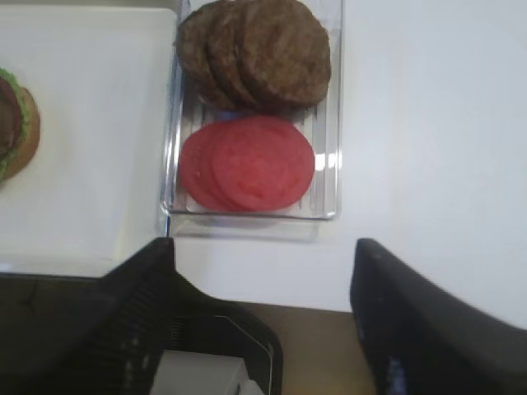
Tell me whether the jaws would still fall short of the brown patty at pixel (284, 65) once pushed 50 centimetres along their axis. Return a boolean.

false

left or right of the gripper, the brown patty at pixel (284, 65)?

right

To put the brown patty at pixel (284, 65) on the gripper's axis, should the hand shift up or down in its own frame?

up

